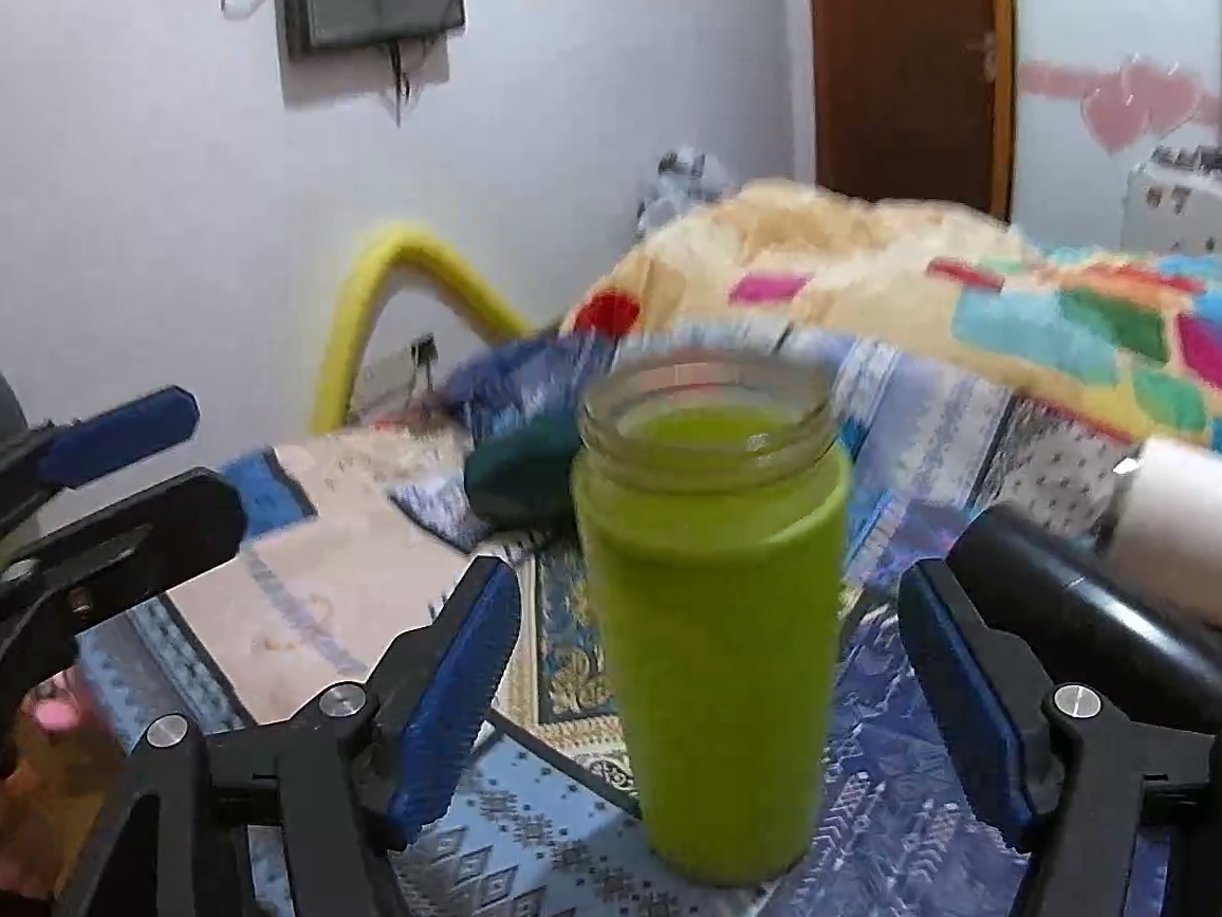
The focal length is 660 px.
The real-world width of the green cup is close to 6 cm.
The colourful blanket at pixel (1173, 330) and the green cup differ in depth, and the closer of them is the green cup.
The distance separating the green cup at pixel (709, 477) and the colourful blanket at pixel (1173, 330) is roughly 74 cm.
